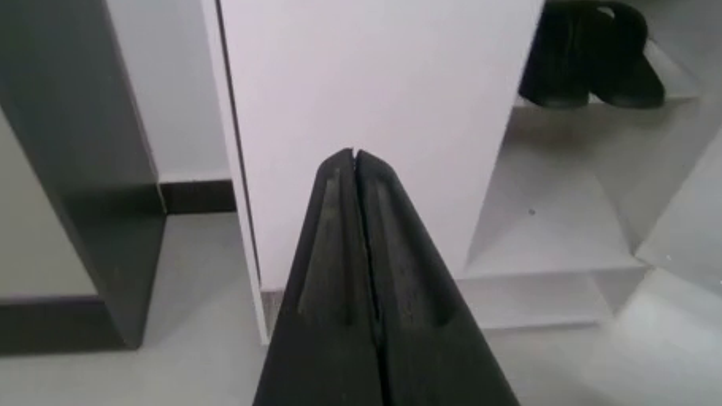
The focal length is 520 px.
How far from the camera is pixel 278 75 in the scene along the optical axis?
406mm

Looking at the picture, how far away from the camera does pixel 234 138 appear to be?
17.36 inches

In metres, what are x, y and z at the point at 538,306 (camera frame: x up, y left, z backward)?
(-0.147, -0.248, -0.774)

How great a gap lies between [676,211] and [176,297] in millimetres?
663

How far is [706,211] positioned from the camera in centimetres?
59.7

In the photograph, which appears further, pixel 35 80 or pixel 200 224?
pixel 200 224

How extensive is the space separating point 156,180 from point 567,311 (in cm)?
64.6

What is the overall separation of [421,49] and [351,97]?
2.64 inches

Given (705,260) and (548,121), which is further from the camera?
(548,121)

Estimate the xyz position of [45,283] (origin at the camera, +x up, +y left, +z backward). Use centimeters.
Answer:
(-9.2, 36.0, -56.6)

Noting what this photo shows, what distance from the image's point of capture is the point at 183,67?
68.6 cm

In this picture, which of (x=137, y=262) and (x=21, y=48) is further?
(x=137, y=262)

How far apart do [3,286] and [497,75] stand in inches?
22.48

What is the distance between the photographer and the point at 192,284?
0.789 m

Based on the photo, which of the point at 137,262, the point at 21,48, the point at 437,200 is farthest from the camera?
the point at 137,262

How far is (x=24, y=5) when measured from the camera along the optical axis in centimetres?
42.6

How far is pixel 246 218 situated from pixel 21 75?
0.774 ft

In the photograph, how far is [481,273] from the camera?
673mm

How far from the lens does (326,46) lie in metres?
0.395

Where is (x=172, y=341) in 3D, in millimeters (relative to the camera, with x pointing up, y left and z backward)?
(-198, 270, -728)

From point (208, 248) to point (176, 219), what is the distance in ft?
0.274

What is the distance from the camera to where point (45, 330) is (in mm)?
684

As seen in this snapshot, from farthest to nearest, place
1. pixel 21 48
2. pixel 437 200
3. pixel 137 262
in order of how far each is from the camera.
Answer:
1. pixel 137 262
2. pixel 437 200
3. pixel 21 48
